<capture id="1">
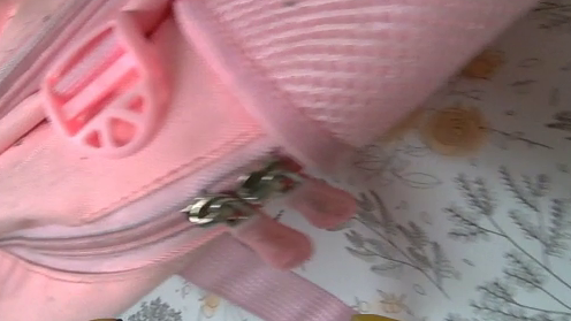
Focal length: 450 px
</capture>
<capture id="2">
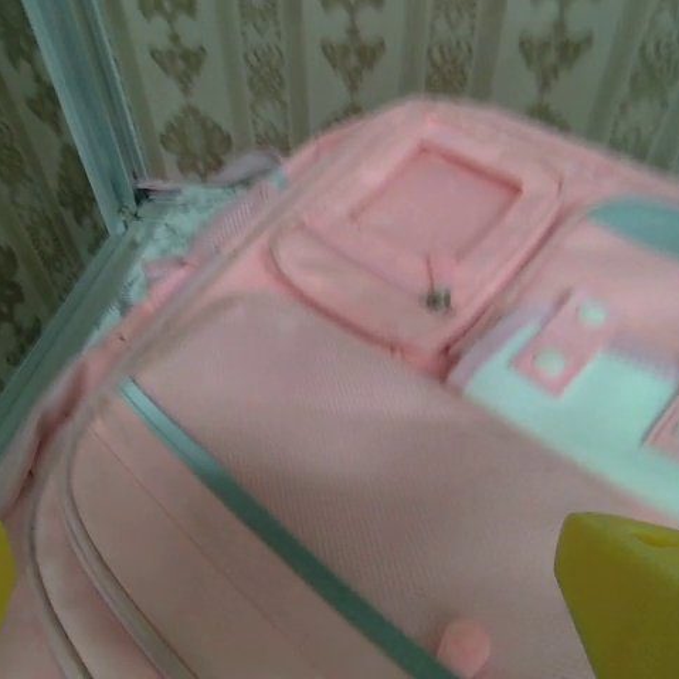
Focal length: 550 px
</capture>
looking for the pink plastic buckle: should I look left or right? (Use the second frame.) Right.
